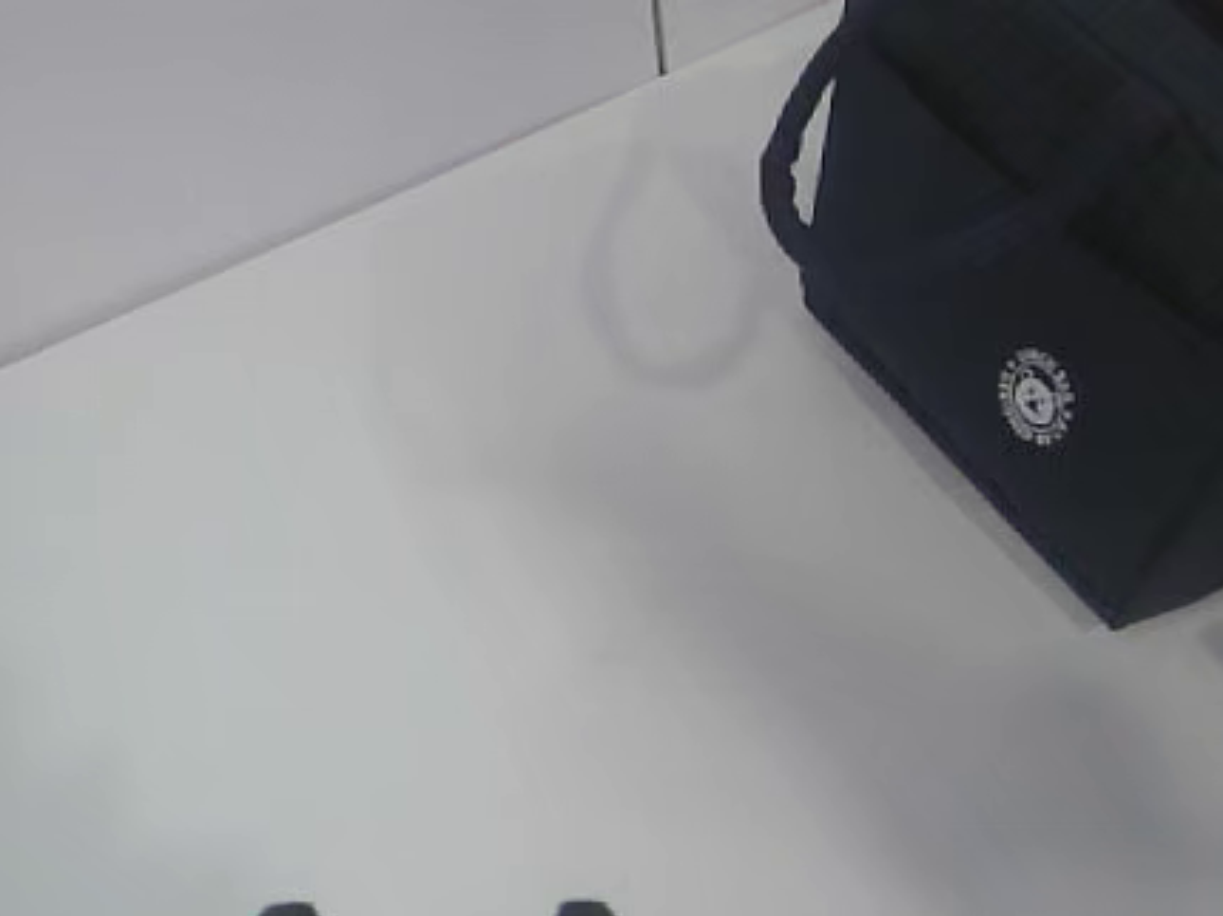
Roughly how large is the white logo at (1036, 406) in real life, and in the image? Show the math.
Real size ≈ 3.5 cm
Opposite edges: (1036, 351), (1036, 445)
Apparent size = 445 − 351 = 94 px
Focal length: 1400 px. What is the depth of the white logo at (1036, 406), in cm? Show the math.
Depth = focal length × real size ÷ apparent size = 1400 × 3.5 ÷ 94 = 52.1 cm
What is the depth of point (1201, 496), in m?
0.45
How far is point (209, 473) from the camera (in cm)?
68.5
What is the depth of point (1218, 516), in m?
0.46
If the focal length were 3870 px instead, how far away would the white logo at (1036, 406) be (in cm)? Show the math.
Depth = focal length × real size ÷ apparent size = 3870 × 3.5 ÷ 94 = 144.1 cm
